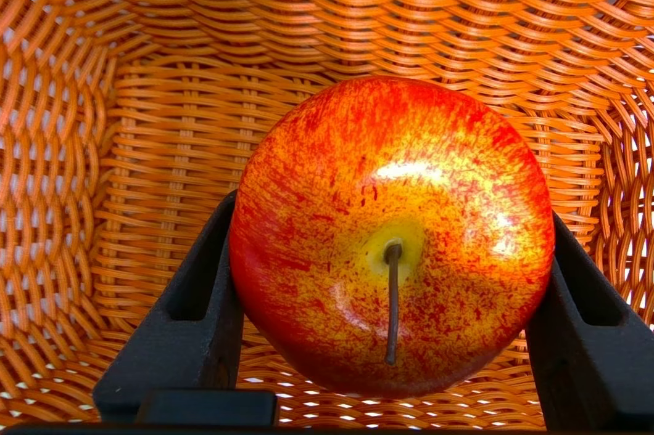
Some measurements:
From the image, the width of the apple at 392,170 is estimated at 0.067m.
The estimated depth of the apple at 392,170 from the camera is 0.074m.
